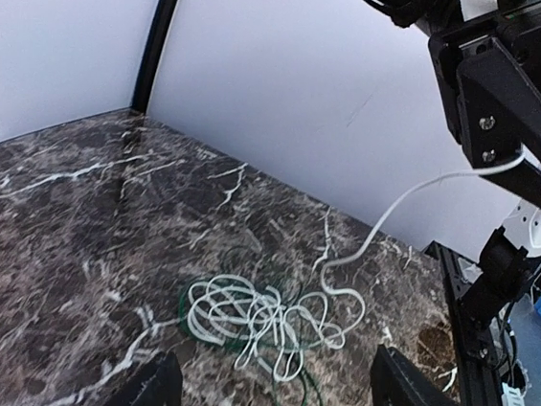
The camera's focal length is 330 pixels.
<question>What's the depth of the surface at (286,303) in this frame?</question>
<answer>13.5 inches</answer>
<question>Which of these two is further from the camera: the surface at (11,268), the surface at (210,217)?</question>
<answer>the surface at (210,217)</answer>
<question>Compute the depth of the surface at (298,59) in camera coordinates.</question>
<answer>23.0 inches</answer>
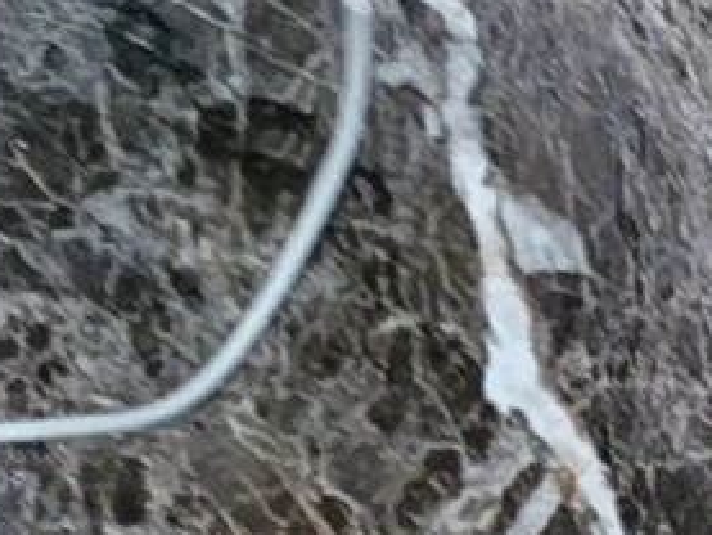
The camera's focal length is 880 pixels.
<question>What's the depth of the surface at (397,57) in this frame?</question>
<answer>4.1 inches</answer>
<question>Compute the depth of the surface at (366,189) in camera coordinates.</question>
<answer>4.1 inches</answer>
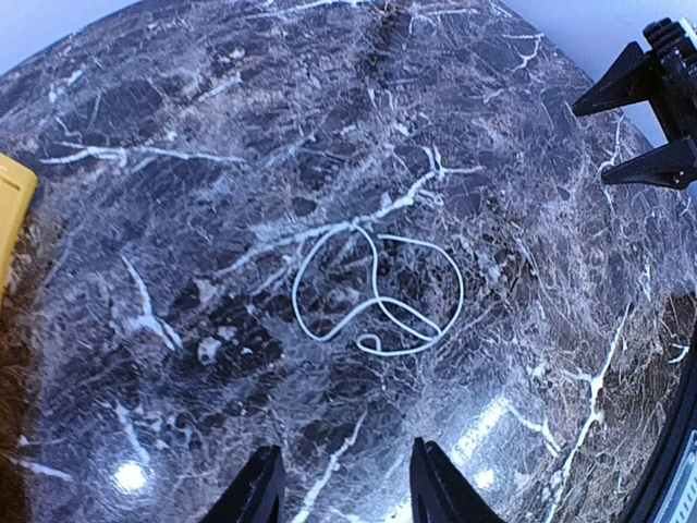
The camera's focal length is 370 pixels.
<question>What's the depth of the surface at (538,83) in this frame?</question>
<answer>14.8 inches</answer>
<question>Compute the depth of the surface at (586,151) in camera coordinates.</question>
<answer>13.6 inches</answer>
